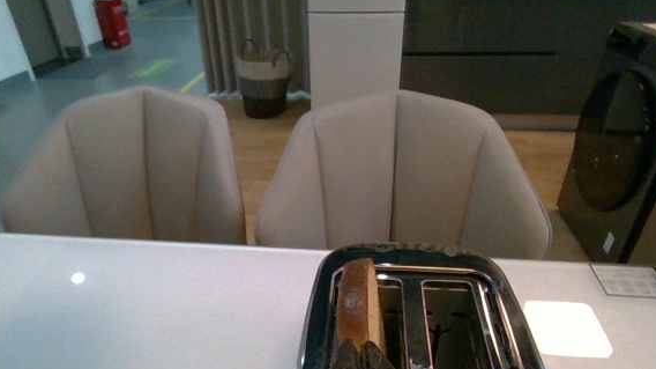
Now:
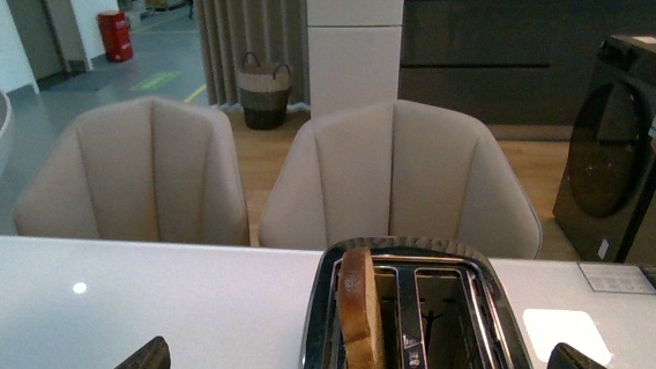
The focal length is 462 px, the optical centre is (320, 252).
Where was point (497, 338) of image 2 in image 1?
[513, 362]
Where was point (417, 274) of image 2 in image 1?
[424, 286]
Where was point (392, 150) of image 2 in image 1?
[395, 144]
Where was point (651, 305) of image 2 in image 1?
out of view
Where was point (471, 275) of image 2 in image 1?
[484, 288]
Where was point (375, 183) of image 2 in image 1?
[377, 178]
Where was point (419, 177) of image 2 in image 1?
[423, 172]
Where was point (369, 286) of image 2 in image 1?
[371, 304]
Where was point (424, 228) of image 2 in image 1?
[428, 225]
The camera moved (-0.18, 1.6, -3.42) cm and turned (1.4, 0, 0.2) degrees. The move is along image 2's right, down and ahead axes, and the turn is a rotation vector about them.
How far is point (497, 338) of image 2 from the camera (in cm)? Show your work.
Same point in image 1: (513, 362)
Lens distortion: small
Without the rotation = (513, 362) rotated by (-1.4, 0, -0.2) degrees = (515, 373)
Disparity in y = 373 - 338 = 35 px
Pixels from centre = 373 - 252 = 121 px
Depth = (focal length * move down - pixels from centre * move ahead) / disparity = (462 * 1.6 - 121 * (-3.42)) / 35 = (739.2 - (-413.82)) / 35 = 1153.02 / 35 = 32.9 cm
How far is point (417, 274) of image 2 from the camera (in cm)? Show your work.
Same point in image 1: (424, 286)
Lens distortion: small
Without the rotation = (424, 286) rotated by (-1.4, 0, -0.2) degrees = (424, 297)
Disparity in y = 297 - 274 = 23 px
Pixels from centre = 297 - 252 = 45 px
Depth = (focal length * move down - pixels from centre * move ahead) / disparity = (462 * 1.6 - 45 * (-3.42)) / 23 = (739.2 - (-153.9)) / 23 = 893.1 / 23 = 38.8 cm
